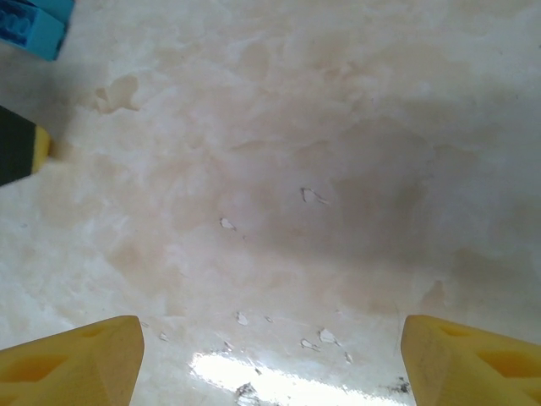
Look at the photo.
Need depth of the spot at (415,205) from the camera.
=> 159 millimetres
Need depth of the spot at (263,244) from the camera.
=> 185 millimetres
Need depth of the spot at (434,175) from the camera.
=> 157 millimetres
Need depth of the spot at (291,269) from the camera.
=> 178 millimetres
Need depth of the spot at (403,299) from the camera.
=> 157 millimetres
